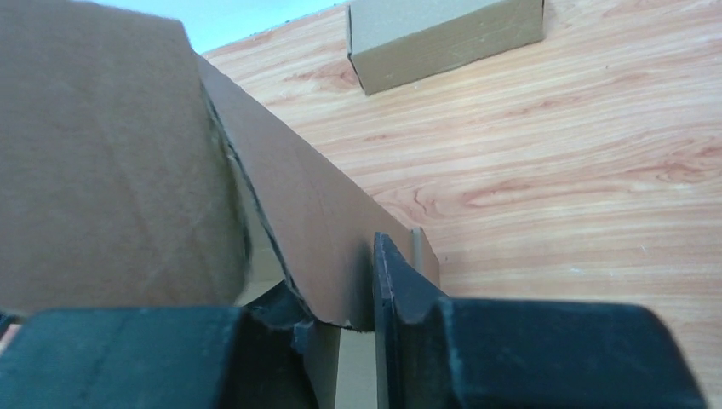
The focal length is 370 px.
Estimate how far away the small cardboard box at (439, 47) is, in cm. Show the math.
Real size ~ 16.3 cm
Endpoints: (347, 47), (517, 47)
Apparent size = 517 - 347 = 170 px
Depth = focal length * real size / apparent size = 370 * 16.3 / 170 = 35.5 cm
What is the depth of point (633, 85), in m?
0.283
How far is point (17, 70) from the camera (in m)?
0.061
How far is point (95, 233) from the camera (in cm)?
7.0
